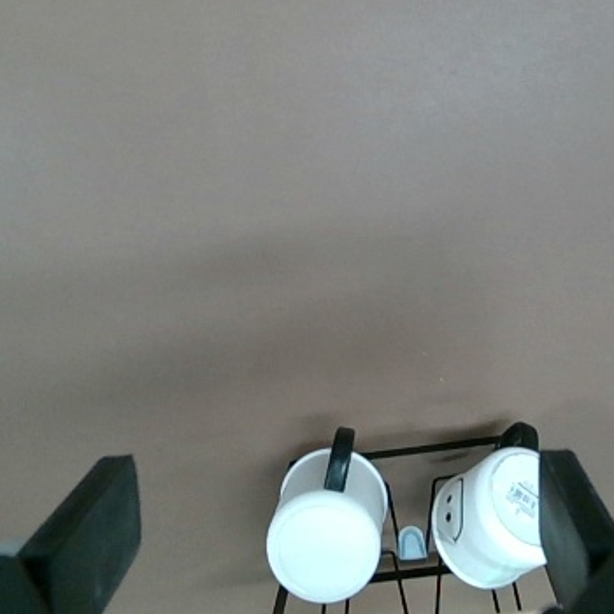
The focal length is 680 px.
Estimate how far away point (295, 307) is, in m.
0.64
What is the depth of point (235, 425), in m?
0.65
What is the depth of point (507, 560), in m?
0.51
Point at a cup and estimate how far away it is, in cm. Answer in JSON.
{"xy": [323, 534], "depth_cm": 51.2}
